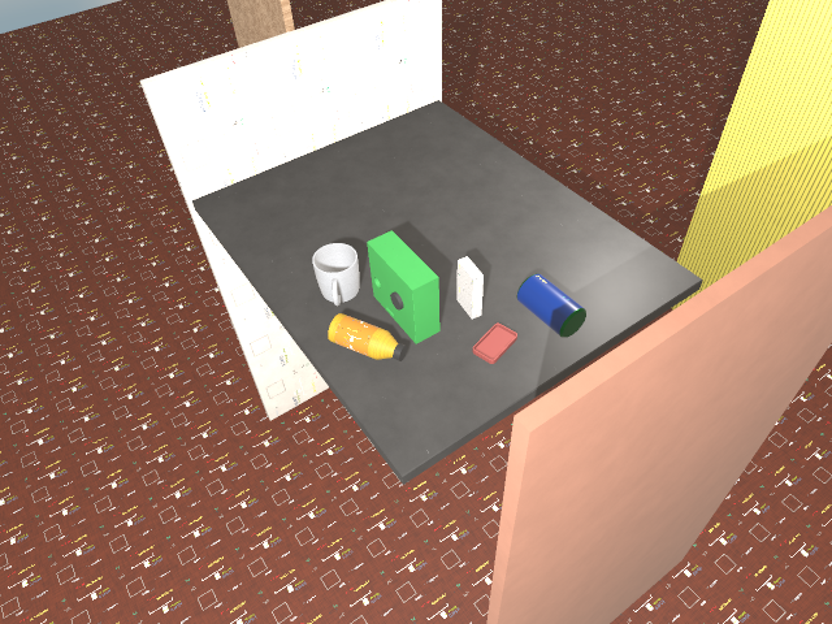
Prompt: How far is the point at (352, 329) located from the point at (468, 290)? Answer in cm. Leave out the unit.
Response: 22.5

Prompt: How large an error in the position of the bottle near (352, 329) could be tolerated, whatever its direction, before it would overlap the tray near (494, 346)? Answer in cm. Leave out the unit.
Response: 12.0

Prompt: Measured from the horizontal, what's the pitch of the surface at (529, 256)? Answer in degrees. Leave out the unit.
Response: 0

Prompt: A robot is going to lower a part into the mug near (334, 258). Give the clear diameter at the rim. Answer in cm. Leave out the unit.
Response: 8.0

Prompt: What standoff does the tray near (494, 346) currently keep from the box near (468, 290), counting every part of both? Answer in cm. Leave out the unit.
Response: 3.9

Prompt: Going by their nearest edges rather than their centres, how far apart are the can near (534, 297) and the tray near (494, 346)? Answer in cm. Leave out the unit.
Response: 5.2

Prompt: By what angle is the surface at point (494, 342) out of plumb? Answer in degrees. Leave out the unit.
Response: 89

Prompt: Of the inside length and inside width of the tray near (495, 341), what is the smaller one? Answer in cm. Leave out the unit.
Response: 4.4

